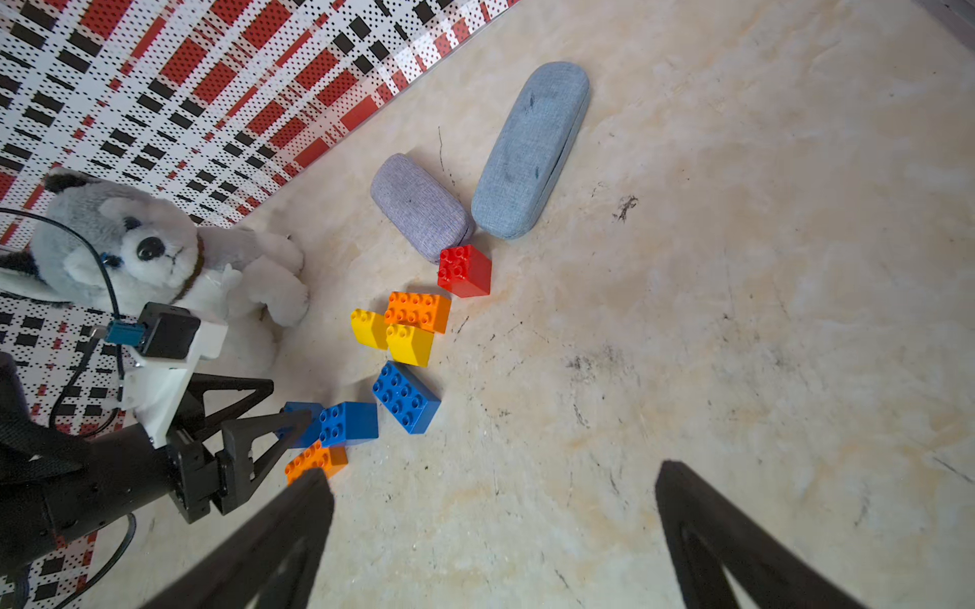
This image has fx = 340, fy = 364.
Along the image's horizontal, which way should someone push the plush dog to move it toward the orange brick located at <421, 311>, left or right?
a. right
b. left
a.
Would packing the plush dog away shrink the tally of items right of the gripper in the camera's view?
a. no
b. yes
a.
